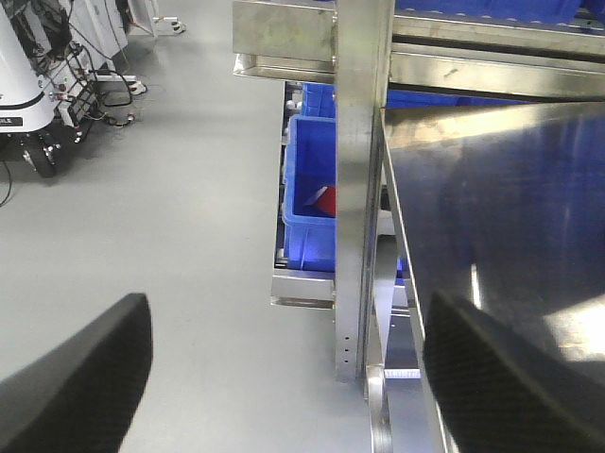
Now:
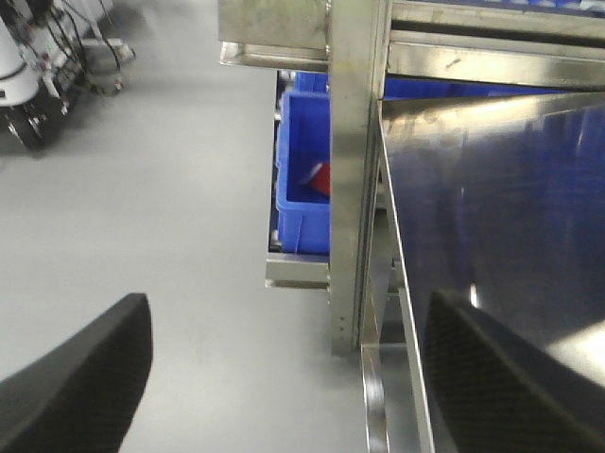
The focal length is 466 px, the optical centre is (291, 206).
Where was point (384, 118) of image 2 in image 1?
[387, 123]
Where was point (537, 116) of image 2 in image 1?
[532, 122]
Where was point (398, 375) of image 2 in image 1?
[404, 402]
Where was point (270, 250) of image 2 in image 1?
[276, 267]
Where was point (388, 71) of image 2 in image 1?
[389, 80]
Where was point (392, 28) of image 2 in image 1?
[393, 41]
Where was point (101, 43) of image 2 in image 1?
[115, 79]
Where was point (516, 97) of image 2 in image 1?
[511, 106]
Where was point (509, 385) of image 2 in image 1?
on the gripper
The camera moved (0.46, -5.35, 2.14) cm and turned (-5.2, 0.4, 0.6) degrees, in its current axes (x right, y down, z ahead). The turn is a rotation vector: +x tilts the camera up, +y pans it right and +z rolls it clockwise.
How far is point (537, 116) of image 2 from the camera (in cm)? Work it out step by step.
Match in image 1: (532, 122)
Lens distortion: small
Corrected for the turn = (532, 122) rotated by (5.2, -0.4, -0.6) degrees = (532, 75)
Shift in y = 75 - 116 = -41 px
Pixels from centre = 75 - 206 = -131 px
Depth = (focal length * move down - pixels from centre * move ahead) / shift = (466 * (-5.35) - (-131) * 2.14) / (-41) = (-2493.1 - (-280.34)) / (-41) = -2212.76 / (-41) = 54.0 cm
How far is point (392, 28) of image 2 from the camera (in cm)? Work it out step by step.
Match in image 1: (393, 41)
Lens distortion: small
Corrected for the turn = (393, 41) rotated by (5.2, -0.4, -0.6) degrees = (391, -9)
Shift in y = -9 - 28 = -37 px
Pixels from centre = -9 - 206 = -215 px
Depth = (focal length * move down - pixels from centre * move ahead) / shift = (466 * (-5.35) - (-215) * 2.14) / (-37) = (-2493.1 - (-460.1)) / (-37) = -2033 / (-37) = 54.9 cm
